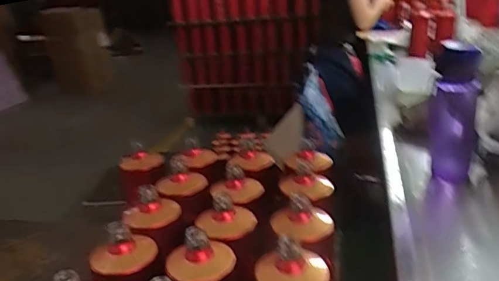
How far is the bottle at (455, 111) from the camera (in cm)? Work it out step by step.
Endpoints: (460, 41), (448, 181)
Physical span ≈ 23.9 cm
Span in pixels = sqrt((460 - 448)^2 + (181 - 41)^2) = 141 px
Focal length ≈ 450 px
Depth = focal length * physical span / span in pixels = 450 * 23.9 / 141 = 76.3 cm
